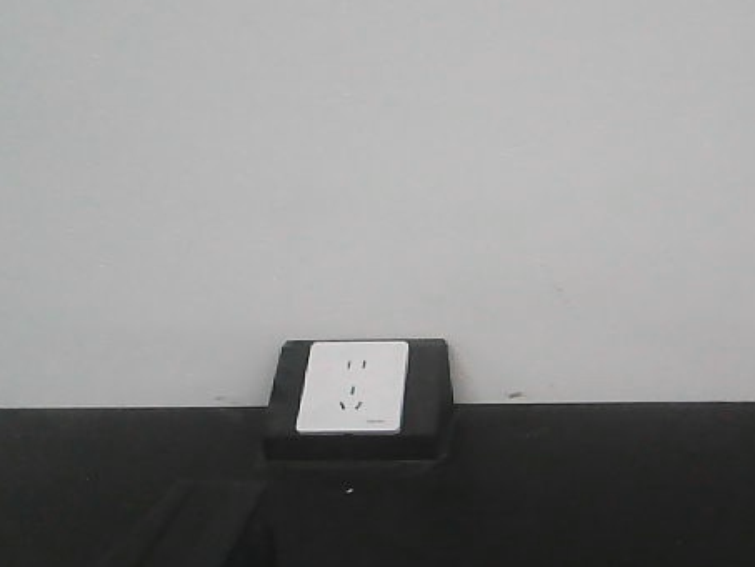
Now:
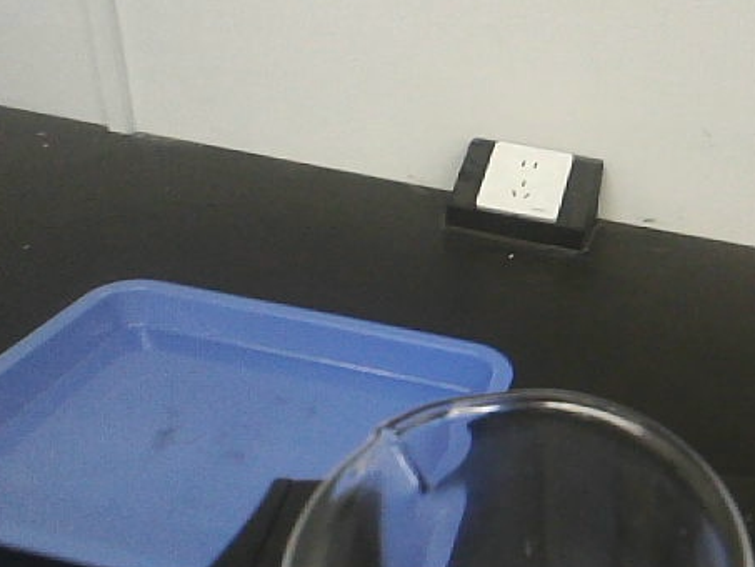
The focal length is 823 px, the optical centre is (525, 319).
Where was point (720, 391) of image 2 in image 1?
out of view
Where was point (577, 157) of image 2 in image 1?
[413, 342]
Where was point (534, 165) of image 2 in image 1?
[362, 365]
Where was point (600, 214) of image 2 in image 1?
[457, 398]
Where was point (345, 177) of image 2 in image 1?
[135, 418]
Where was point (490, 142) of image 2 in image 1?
[306, 344]
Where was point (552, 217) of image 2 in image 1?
[394, 427]
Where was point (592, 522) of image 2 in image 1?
out of view
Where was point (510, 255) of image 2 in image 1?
[349, 489]
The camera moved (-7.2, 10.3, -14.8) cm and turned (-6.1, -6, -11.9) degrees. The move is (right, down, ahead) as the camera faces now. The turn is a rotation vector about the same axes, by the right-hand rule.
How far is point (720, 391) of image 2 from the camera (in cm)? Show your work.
Same point in image 1: out of view, so can't triangulate
Depth by eye ≈ 65.0 cm
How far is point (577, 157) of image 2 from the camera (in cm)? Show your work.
Same point in image 1: (413, 342)
Lens distortion: small
With the camera's turn undone = (413, 342) rotated by (6.1, 6, 11.9) degrees = (506, 240)
Parallax in y = 240 - 157 = 83 px
Pixels from centre = 240 - 319 = -79 px
Depth = (focal length * move down - pixels from centre * move ahead) / parallax = (823 * 10.3 - (-79) * (-14.8)) / 83 = (8476.9 - 1169.2) / 83 = 7307.7 / 83 = 88.0 cm
